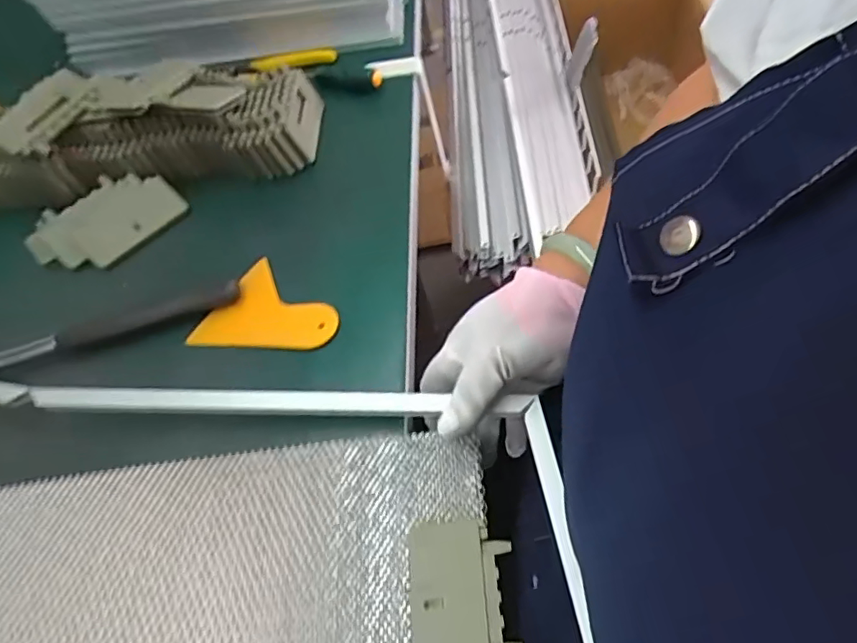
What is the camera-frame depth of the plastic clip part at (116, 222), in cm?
46.6
